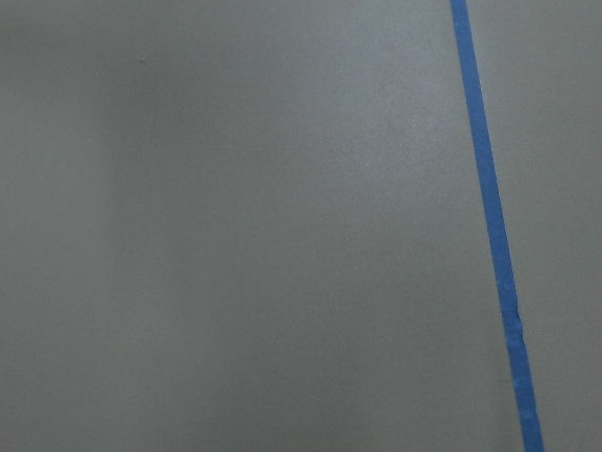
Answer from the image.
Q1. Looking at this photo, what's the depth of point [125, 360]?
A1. 28.6 cm

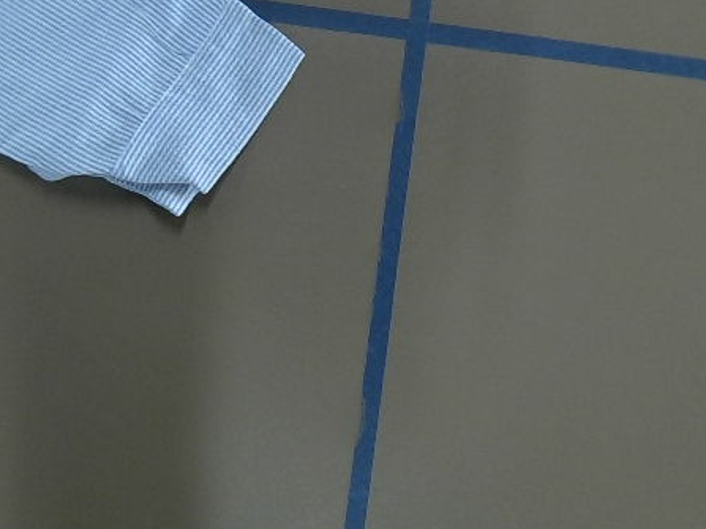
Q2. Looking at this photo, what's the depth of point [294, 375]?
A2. 35.4 cm

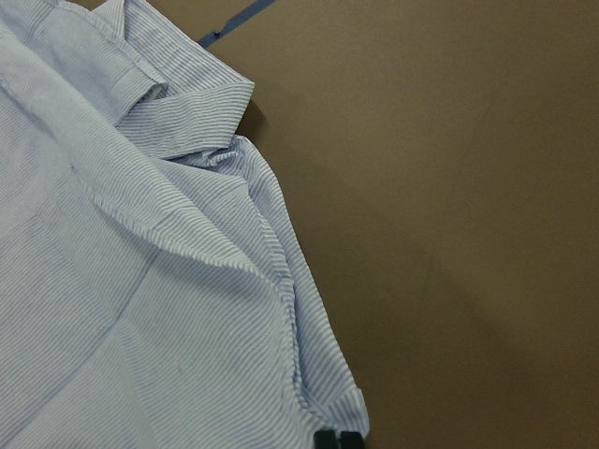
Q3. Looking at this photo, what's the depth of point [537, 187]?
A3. 23.6 cm

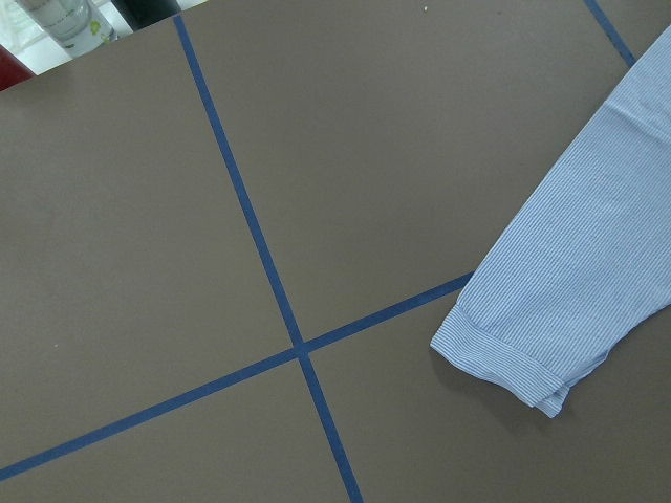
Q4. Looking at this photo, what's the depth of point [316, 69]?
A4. 51.2 cm

